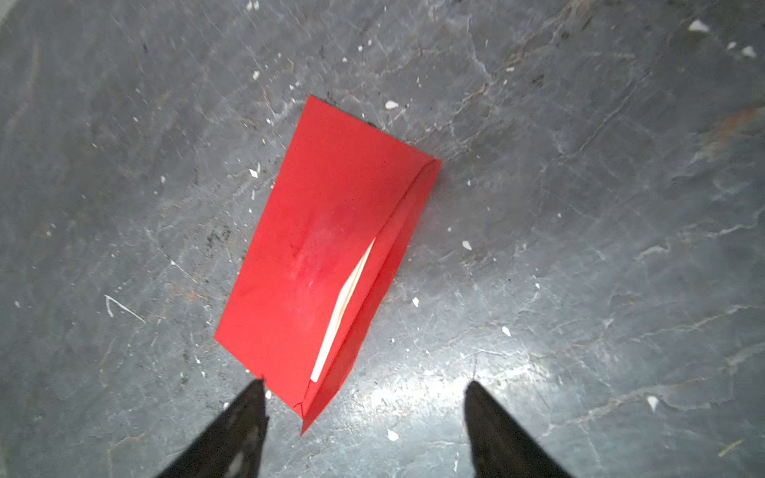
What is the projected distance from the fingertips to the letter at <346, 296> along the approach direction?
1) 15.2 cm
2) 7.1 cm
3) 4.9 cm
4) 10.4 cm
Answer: 4
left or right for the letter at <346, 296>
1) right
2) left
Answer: 2
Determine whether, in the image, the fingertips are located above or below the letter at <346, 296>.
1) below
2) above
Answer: 1
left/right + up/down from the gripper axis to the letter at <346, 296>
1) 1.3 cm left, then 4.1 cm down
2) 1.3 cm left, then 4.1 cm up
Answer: 1
